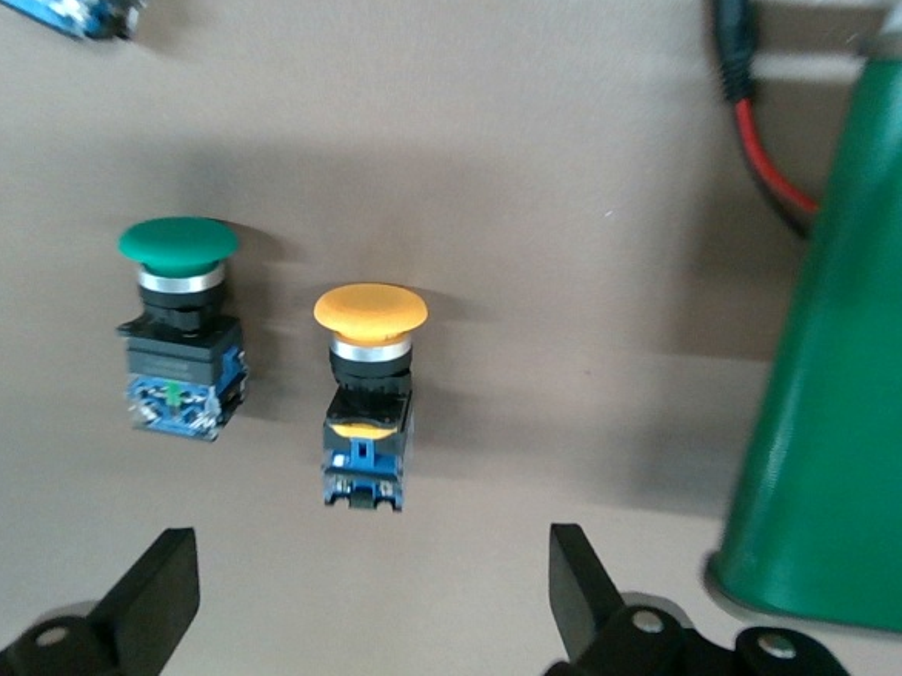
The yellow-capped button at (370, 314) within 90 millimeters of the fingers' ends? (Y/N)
Y

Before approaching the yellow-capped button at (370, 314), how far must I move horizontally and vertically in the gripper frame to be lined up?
It's 4 millimeters to the left and 58 millimeters up in the gripper's frame.

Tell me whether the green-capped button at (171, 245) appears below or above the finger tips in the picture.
The green-capped button at (171, 245) appears above the finger tips in the picture.

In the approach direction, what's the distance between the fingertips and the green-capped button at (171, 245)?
43 millimeters from the fingertips.

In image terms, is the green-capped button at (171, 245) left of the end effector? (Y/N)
Y

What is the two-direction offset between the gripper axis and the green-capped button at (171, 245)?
The sideways and vertical offset from the gripper's axis to the green-capped button at (171, 245) is 71 millimeters to the left and 81 millimeters up.

